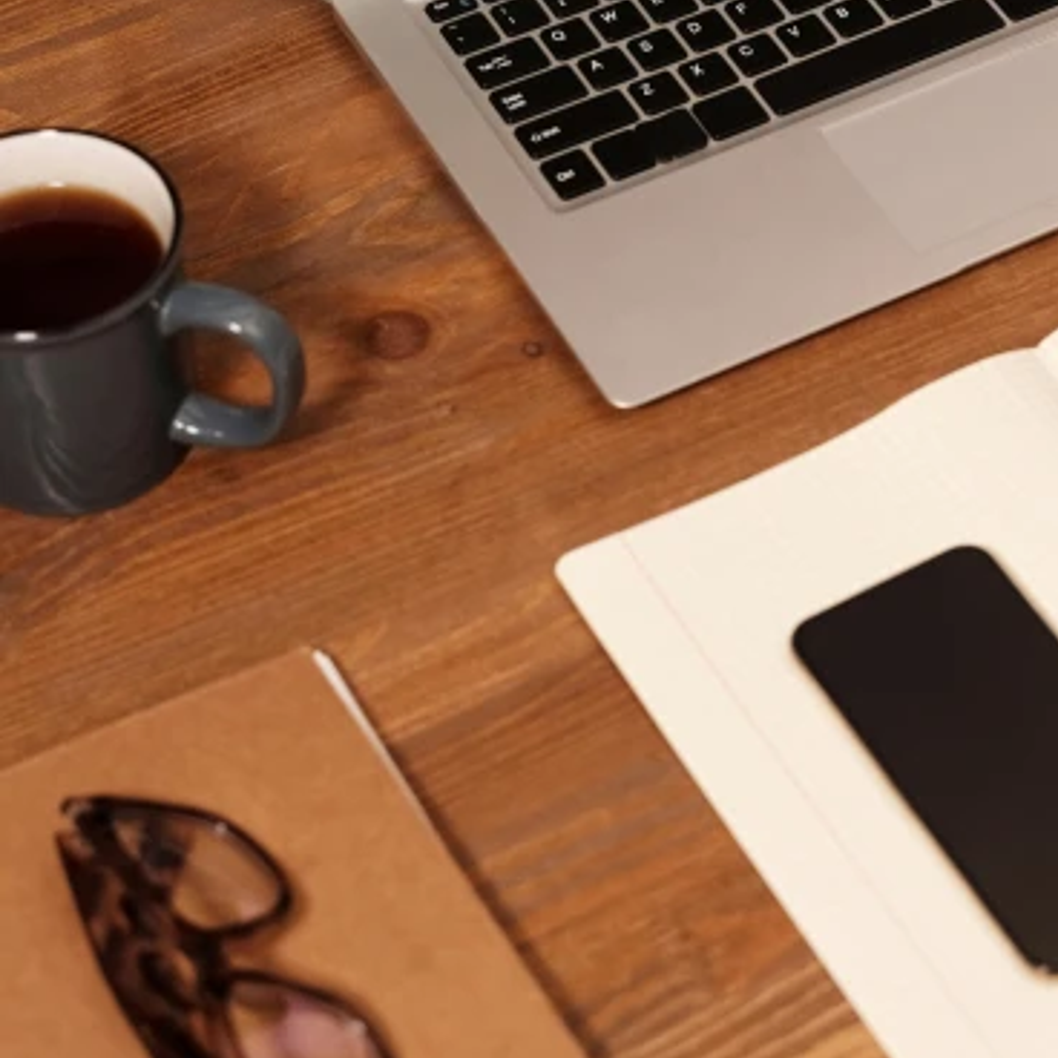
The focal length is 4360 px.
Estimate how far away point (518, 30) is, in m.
1.591
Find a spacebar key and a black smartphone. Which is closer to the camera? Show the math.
Spacebar key: pixel (878, 56), depth ≈ 159.0 cm
Black smartphone: pixel (1013, 757), depth ≈ 140.2 cm
Comparison: 140.2 < 159.0
Closer to the camera: black smartphone
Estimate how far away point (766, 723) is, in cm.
141.4
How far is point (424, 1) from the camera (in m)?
1.604
